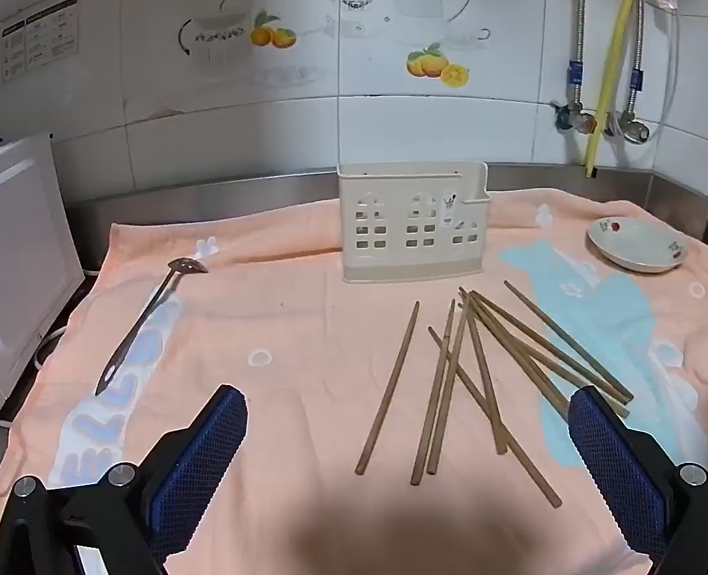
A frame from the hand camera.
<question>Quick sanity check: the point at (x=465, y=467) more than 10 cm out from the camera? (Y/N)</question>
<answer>Y</answer>
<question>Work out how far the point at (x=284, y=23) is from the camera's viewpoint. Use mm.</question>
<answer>around 462 mm</answer>
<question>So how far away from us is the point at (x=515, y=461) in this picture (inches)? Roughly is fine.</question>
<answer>around 11 in</answer>
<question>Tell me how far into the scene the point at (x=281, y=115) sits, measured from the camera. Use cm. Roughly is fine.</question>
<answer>around 53 cm</answer>
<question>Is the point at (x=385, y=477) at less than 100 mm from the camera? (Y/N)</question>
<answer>N</answer>
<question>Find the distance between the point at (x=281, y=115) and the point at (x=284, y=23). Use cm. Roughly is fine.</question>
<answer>around 14 cm</answer>
